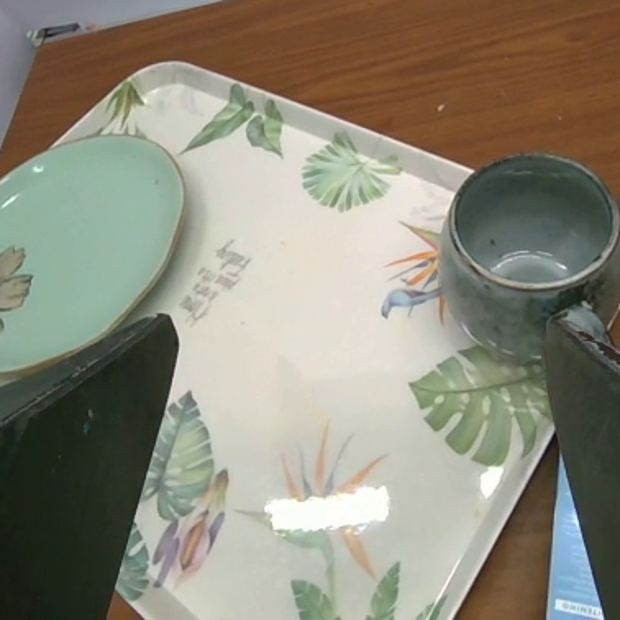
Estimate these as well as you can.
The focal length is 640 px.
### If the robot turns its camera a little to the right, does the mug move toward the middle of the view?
Yes

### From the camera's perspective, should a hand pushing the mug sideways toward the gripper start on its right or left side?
Right

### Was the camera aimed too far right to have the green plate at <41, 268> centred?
Yes

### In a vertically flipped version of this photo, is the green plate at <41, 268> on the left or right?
Left

